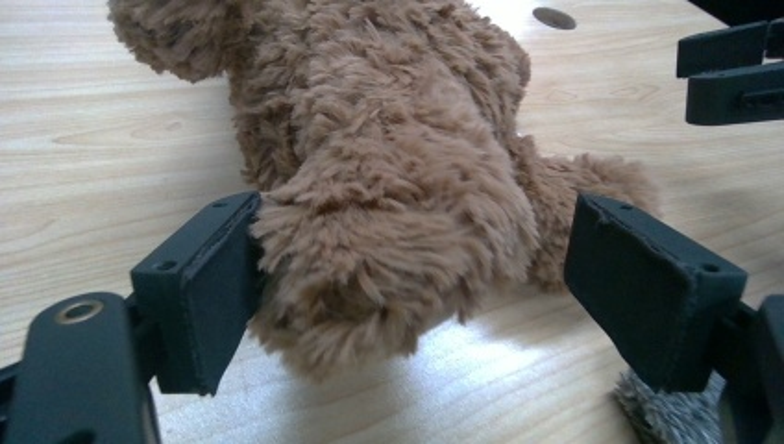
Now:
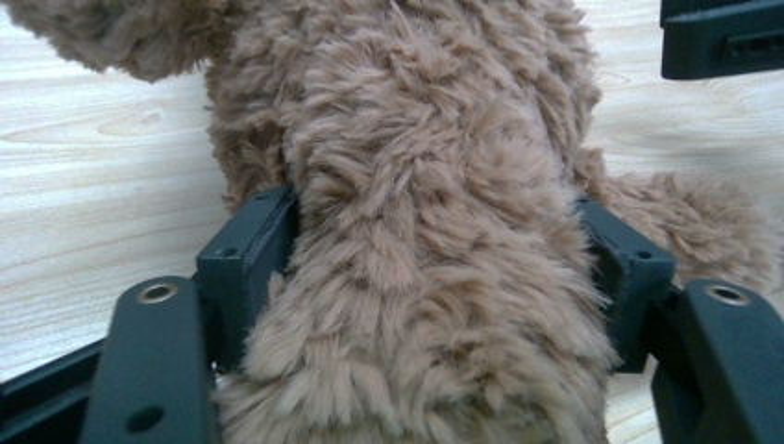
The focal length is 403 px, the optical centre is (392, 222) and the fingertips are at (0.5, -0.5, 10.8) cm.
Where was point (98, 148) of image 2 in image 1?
[131, 149]
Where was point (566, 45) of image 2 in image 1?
[490, 53]
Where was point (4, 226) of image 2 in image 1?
[58, 207]
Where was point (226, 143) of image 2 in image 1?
[249, 124]
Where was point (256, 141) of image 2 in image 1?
[271, 120]
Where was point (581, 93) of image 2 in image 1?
[503, 87]
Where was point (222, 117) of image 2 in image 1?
[246, 105]
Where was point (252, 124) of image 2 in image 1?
[269, 106]
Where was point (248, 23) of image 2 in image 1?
[267, 39]
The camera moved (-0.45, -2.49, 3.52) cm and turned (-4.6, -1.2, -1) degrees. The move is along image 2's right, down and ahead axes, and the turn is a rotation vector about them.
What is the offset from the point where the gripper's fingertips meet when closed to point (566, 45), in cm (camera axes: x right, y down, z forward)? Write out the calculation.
Same point in image 1: (490, 53)
Lens distortion: small
With the camera's turn undone = (490, 53) rotated by (4.6, 1.2, 1) degrees = (506, 14)
Disparity in x = 506 - 566 = -60 px
Pixels from centre = 506 - 392 = 114 px
Depth = (focal length × move right - pixels from centre × move ahead) / disparity = (403 × (-0.45) - 114 × 3.52) / (-60) = (-181.35 - 401.28) / (-60) = -582.63 / (-60) = 9.7 cm
Right of the camera = (x - centre x) × depth / focal length = (566 - 392) × 9.7 / 403 = 4.2 cm
Down from the camera = (y - centre y) × depth / focal length = (45 - 222) × 9.7 / 403 = -4.3 cm
Offset = (right, down, depth) - fingertips = (4.2, -4.3, 9.7) - (0.5, -0.5, 10.8) = (3.7, -3.8, -1.1) cm
Between the fingers? no
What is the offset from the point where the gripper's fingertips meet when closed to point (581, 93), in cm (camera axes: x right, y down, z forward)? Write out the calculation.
Same point in image 1: (503, 87)
Lens distortion: small
With the camera's turn undone = (503, 87) rotated by (4.6, 1.2, 1) degrees = (518, 51)
Disparity in x = 518 - 581 = -63 px
Pixels from centre = 518 - 392 = 126 px
Depth = (focal length × move right - pixels from centre × move ahead) / disparity = (403 × (-0.45) - 126 × 3.52) / (-63) = (-181.35 - 443.52) / (-63) = -624.87 / (-63) = 9.9 cm
Right of the camera = (x - centre x) × depth / focal length = (581 - 392) × 9.9 / 403 = 4.6 cm
Down from the camera = (y - centre y) × depth / focal length = (93 - 222) × 9.9 / 403 = -3.2 cm
Offset = (right, down, depth) - fingertips = (4.6, -3.2, 9.9) - (0.5, -0.5, 10.8) = (4.1, -2.7, -0.9) cm
Between the fingers? no
